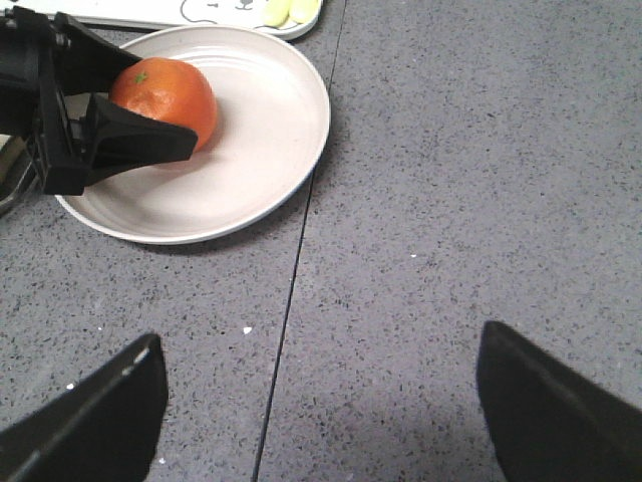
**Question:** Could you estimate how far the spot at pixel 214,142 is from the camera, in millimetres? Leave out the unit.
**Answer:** 355

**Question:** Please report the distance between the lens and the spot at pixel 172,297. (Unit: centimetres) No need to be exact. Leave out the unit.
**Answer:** 29

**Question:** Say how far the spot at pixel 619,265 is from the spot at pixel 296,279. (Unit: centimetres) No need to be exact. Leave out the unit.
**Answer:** 19

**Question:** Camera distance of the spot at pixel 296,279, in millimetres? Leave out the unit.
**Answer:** 295

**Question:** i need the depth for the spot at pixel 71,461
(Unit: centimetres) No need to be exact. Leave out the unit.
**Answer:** 7

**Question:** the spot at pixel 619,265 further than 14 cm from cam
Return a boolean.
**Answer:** True

